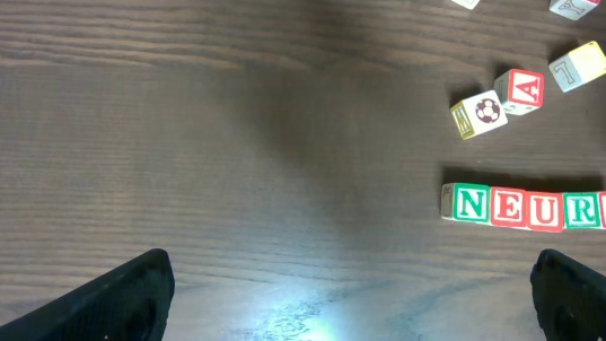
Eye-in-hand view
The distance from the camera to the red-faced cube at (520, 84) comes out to 30.5 centimeters.
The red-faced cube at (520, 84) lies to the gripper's right.
